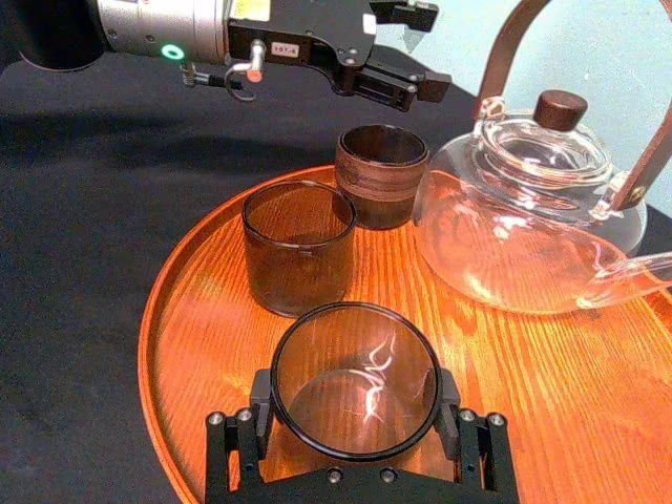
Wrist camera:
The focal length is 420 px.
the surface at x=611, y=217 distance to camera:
22.5 cm
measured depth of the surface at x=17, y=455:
18.9 cm
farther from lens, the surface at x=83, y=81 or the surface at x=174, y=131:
the surface at x=83, y=81
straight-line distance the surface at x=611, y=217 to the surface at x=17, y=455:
32.1 cm
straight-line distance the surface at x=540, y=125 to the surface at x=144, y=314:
25.9 cm
